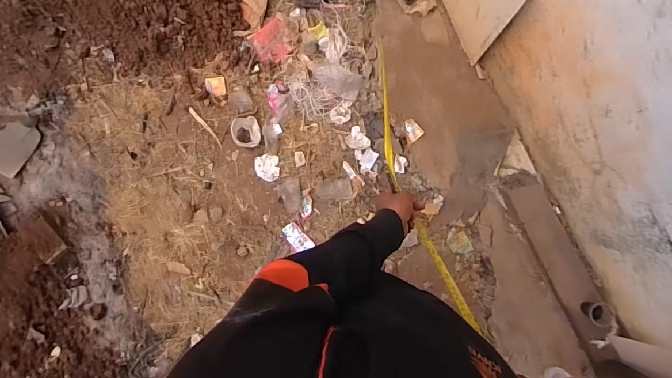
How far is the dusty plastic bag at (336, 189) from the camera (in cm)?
152.2
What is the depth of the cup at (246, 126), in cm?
154.8
